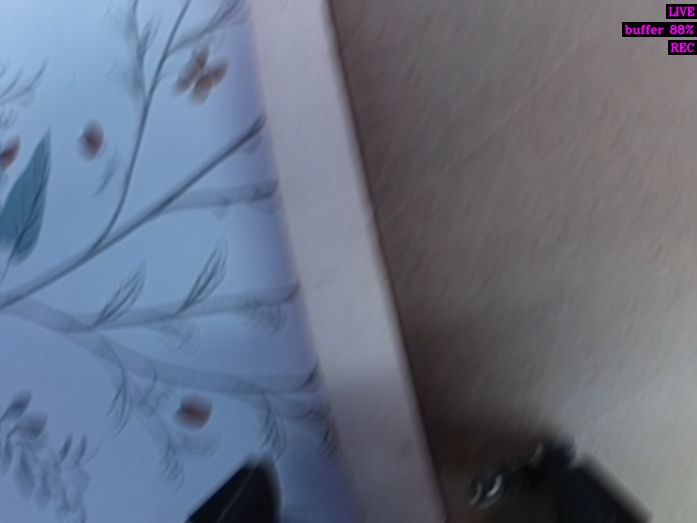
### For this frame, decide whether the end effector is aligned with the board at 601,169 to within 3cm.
no

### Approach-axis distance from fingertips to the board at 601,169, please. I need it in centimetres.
4.0cm

